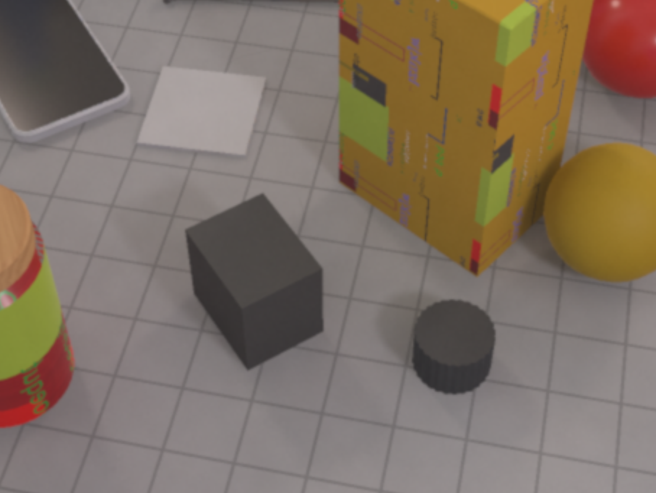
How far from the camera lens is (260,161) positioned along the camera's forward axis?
27.82 inches

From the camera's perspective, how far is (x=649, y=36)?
26.99 inches

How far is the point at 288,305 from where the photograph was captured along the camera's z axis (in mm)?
605

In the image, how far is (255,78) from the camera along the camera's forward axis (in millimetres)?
742

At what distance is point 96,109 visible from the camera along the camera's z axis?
2.367ft

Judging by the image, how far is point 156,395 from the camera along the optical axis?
0.617 meters

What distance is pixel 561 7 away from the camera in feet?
1.822

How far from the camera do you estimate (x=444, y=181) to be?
0.627m
